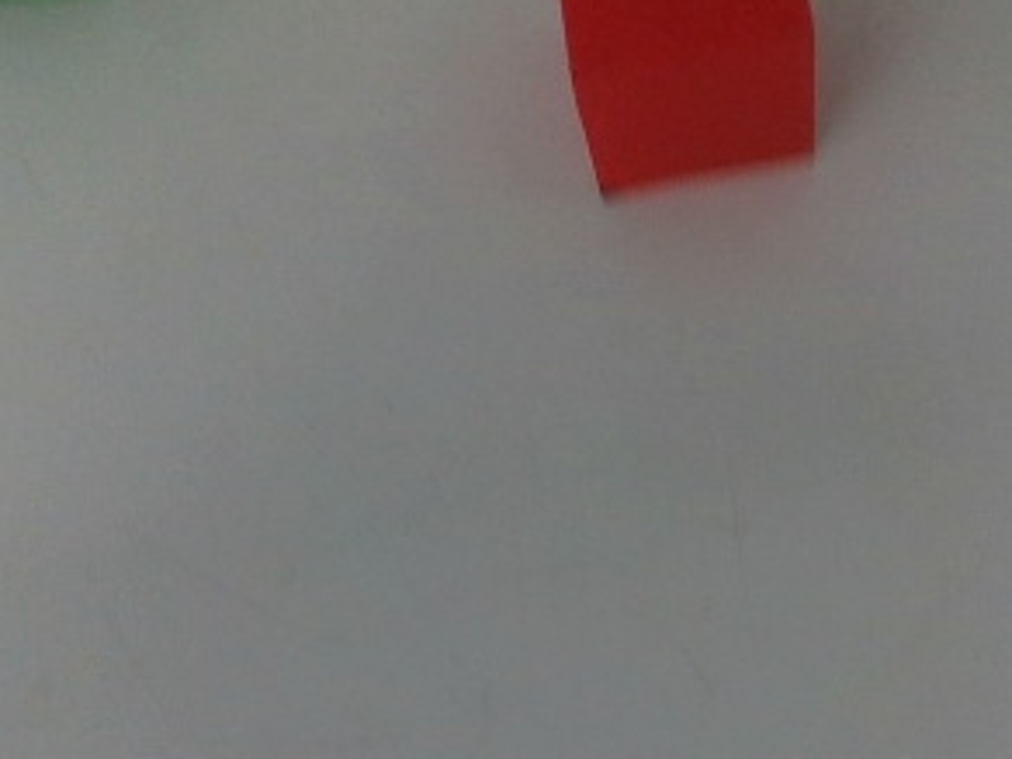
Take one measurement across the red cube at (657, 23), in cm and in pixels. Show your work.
True span ~ 4.9 cm
Edge pixels: (565, 37), (809, 2)
Span in the image = sqrt((809 - 565)**2 + (37 - 2)**2) = 246 px
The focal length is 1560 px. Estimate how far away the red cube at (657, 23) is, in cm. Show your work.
Distance from the camera = focal length * true span / span in the image = 1560 * 4.9 / 246 = 31.1 cm
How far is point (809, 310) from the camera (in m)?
0.349
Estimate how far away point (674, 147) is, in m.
0.346
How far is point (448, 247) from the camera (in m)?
0.366
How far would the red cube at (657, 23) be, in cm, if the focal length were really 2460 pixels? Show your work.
Distance from the camera = focal length * true span / span in the image = 2460 * 4.9 / 246 = 49.0 cm
